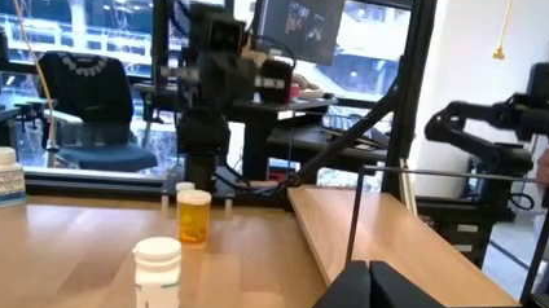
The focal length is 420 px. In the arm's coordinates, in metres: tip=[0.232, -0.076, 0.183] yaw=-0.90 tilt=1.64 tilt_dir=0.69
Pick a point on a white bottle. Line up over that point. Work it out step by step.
White bottle: pixel (158, 251)
Spot straight below the gripper: below the picture
Offset right in the picture ≈ -0.148 m
Offset up in the picture ≈ 0.244 m
Picture right, in the arm's axes = (cos(yaw), sin(yaw)) = (cos(-0.90), sin(-0.90)) = (0.622, -0.783)
Picture up, in the arm's axes = (-sin(yaw), cos(yaw)) = (0.783, 0.622)
Move = offset right × picture right + offset up × picture up = -0.148 × (0.622, -0.783) + 0.244 × (0.783, 0.622) = (0.099, 0.268) m
Goal = tip + move = (0.232, -0.076) + (0.099, 0.268) = (0.331, 0.192) m
Length of the move = √(0.099² + 0.268²) = 0.286 m
Lined up before moving (within 0.02 m)? 0.286 ≥ 0.02, so no
